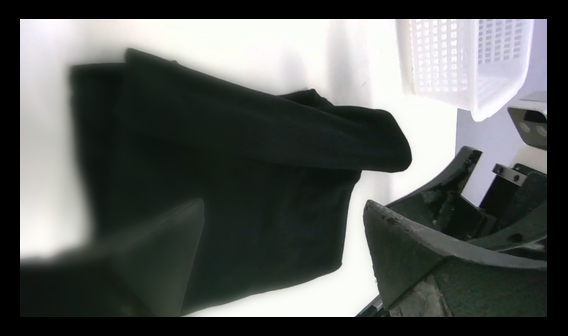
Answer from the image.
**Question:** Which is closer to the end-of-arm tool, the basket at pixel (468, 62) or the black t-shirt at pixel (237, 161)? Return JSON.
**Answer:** {"result": "black t-shirt"}

